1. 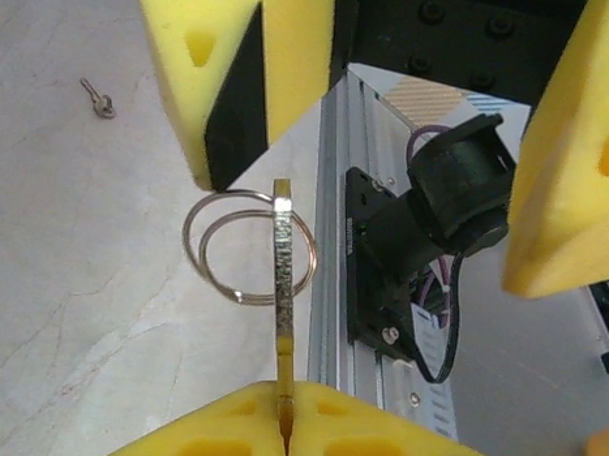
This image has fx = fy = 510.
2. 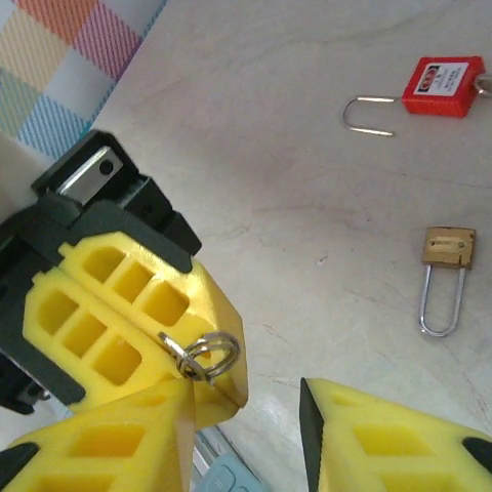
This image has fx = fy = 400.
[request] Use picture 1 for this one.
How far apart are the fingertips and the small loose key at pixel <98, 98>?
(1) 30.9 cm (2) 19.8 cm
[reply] (1)
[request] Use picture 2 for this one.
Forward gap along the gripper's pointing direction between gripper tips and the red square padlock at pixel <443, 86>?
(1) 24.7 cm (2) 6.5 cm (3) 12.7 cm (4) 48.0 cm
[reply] (1)
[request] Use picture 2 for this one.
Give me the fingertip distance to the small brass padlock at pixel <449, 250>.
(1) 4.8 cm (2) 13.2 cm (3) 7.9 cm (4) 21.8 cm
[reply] (4)
